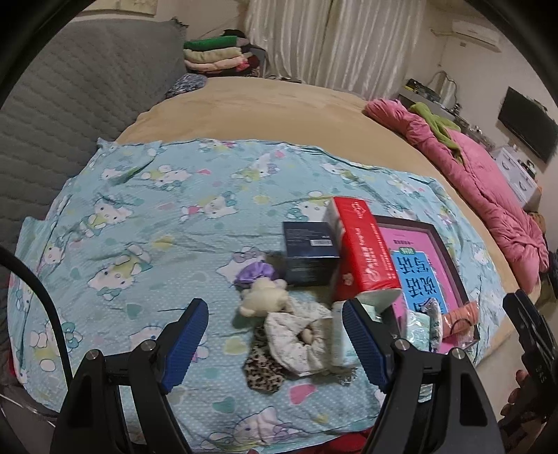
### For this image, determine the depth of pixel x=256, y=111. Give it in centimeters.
74.6 centimeters

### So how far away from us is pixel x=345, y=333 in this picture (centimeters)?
21.2 centimeters

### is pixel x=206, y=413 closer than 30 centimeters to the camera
yes

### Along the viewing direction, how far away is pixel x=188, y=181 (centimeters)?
43.3 centimeters

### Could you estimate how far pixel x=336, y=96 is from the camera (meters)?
1.231 meters

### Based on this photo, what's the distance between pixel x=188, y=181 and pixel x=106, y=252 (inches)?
9.2 inches

